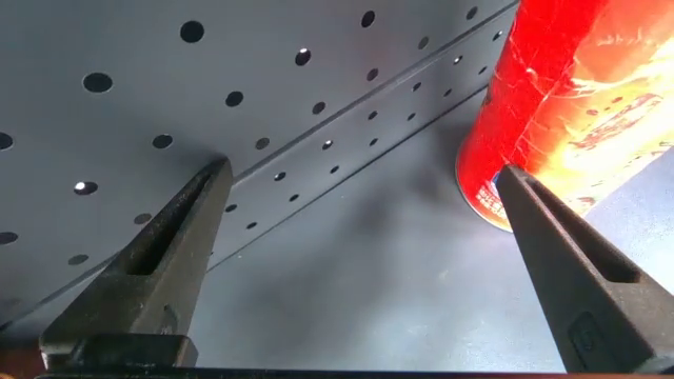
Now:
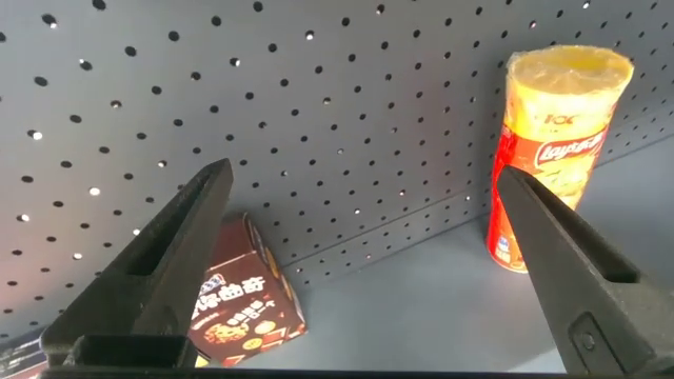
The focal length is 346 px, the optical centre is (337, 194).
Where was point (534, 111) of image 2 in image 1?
out of view
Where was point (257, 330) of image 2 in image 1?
out of view
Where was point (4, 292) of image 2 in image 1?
out of view
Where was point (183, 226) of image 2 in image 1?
on the gripper
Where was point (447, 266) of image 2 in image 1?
[430, 214]
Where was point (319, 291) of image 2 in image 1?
hidden
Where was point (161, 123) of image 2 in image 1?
out of view
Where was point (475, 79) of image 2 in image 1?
out of view
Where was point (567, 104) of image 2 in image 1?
out of view
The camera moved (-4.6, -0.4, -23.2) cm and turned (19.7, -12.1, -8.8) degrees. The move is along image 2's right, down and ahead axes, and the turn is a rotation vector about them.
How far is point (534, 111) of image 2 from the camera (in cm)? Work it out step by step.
In image 1: out of view, so can't triangulate
Estimated depth ≈ 22.8 cm
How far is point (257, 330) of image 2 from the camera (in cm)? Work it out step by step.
In image 1: out of view, so can't triangulate
Estimated depth ≈ 31.9 cm
